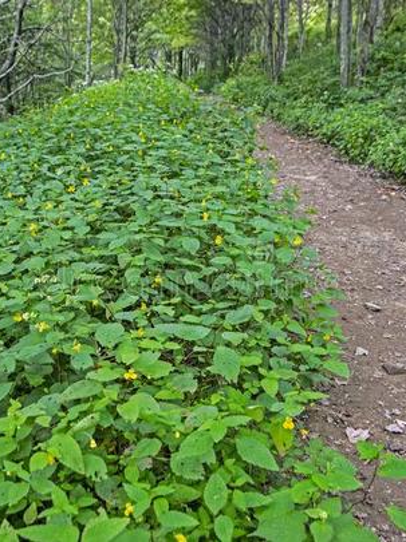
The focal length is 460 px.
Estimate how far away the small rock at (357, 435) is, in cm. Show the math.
Opposite edges: (345, 432), (370, 435)
Physical span ≈ 16.4 cm
Apparent span = √((370 - 345)² + (435 - 432)²) = 25 px
Depth = focal length · physical span / apparent span = 460 · 16.4 / 25 = 301.8 cm
